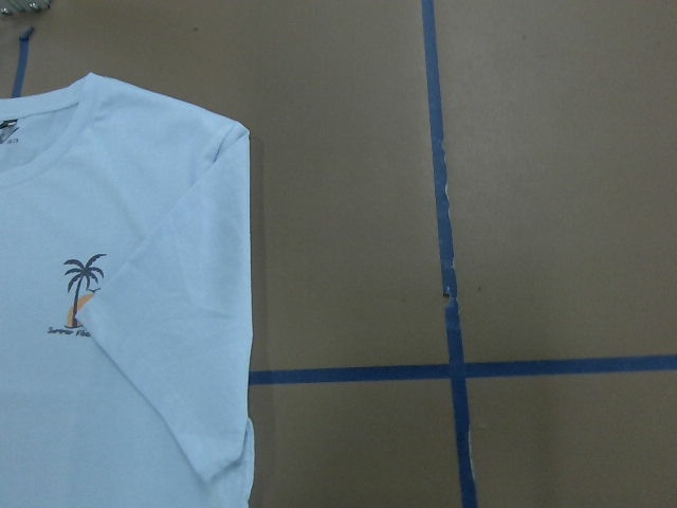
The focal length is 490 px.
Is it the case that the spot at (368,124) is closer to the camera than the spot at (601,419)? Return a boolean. false
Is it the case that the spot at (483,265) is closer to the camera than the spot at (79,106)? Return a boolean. true
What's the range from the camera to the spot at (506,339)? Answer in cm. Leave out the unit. 34.0
